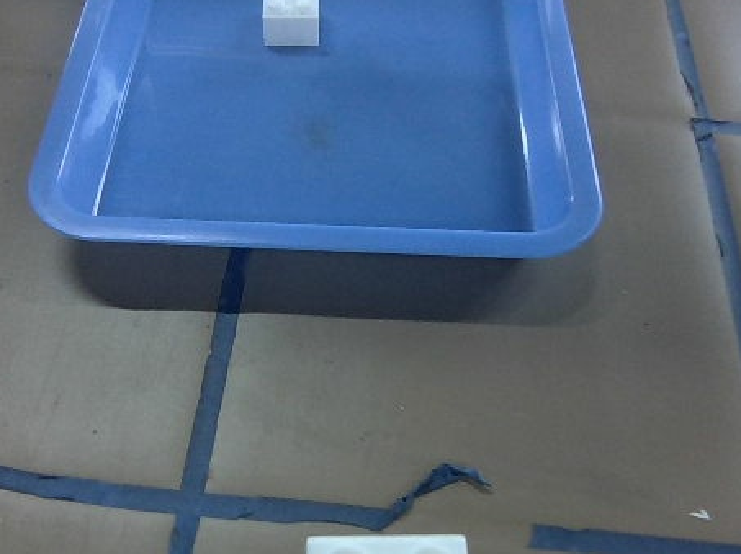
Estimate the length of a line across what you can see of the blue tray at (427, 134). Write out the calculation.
True size ≈ 26.8 cm
Edges: (53, 107), (583, 107)
Size in pixels = 583 − 53 = 530 px
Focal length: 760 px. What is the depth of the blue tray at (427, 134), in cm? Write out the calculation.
Distance from the camera = focal length × true size / size in pixels = 760 × 26.8 / 530 = 38.4 cm
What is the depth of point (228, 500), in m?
0.30
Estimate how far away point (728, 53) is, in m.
0.45
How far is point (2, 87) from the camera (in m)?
0.43
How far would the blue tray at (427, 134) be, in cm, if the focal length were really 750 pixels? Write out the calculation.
Distance from the camera = focal length × true size / size in pixels = 750 × 26.8 / 530 = 37.9 cm
